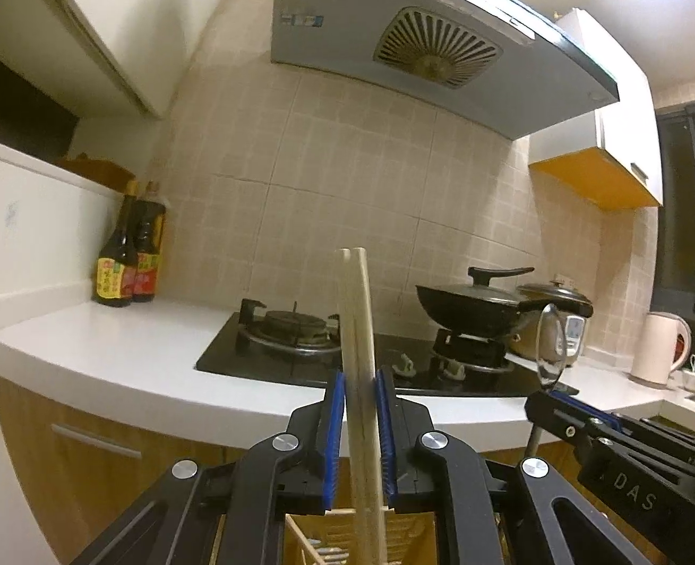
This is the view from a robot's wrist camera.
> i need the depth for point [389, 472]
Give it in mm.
75 millimeters.
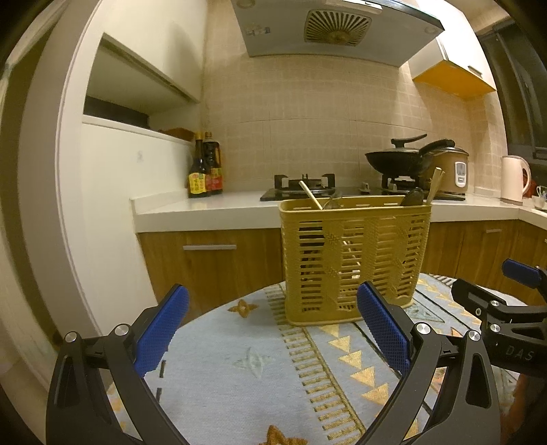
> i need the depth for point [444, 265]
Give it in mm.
512 millimeters.
